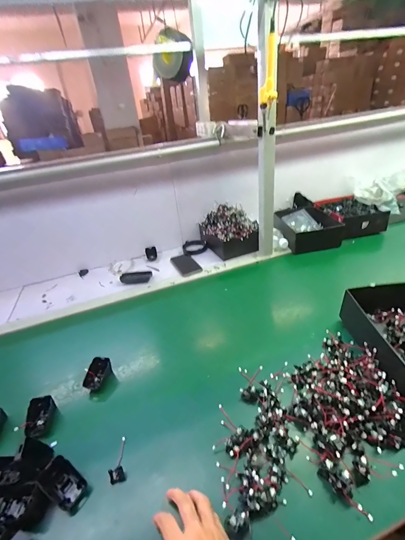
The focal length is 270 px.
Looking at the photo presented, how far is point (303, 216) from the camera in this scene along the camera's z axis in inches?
44.57

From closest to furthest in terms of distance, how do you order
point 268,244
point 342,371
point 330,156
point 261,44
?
point 342,371, point 261,44, point 268,244, point 330,156

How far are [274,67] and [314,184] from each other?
78.7 centimetres

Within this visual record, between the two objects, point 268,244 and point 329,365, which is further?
point 268,244

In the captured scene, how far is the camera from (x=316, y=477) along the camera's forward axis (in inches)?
16.17

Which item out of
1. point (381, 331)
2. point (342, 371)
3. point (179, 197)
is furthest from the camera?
point (179, 197)

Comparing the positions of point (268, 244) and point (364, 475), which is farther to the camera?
point (268, 244)

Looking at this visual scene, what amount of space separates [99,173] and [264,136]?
62.5 cm

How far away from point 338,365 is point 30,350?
81.7 centimetres

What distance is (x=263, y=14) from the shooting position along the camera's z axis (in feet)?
2.20

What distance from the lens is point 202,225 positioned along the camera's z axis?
3.608 ft

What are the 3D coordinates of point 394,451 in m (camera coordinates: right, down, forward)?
(0.302, 0.283, 0.424)

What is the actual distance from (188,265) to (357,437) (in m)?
0.77

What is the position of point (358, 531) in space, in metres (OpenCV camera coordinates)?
(0.205, 0.344, 0.356)

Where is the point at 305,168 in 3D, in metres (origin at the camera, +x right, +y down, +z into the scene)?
(0.503, -0.493, 1.313)

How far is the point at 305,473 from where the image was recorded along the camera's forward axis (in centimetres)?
41.8

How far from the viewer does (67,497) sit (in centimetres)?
42.0

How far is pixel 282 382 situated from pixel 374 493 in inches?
7.79

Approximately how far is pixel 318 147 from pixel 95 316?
3.974 feet

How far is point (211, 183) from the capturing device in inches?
45.43

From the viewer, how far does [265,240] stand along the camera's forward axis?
970 mm

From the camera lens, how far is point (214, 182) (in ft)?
3.78
